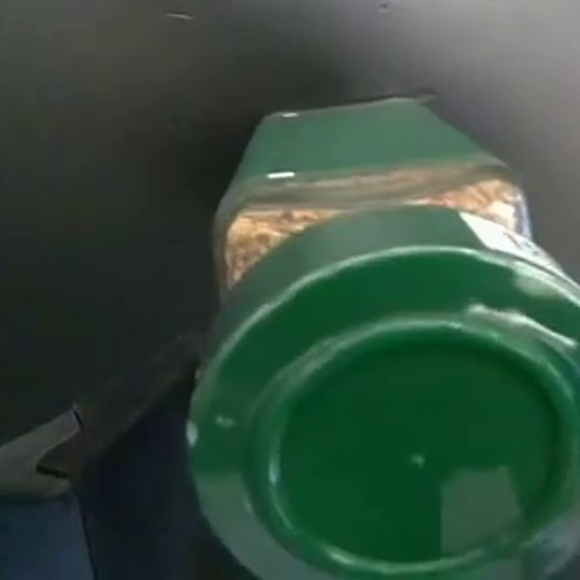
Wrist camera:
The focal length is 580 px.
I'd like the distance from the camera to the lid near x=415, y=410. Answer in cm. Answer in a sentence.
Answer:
The camera sees the lid near x=415, y=410 at a depth of 6.4 cm.
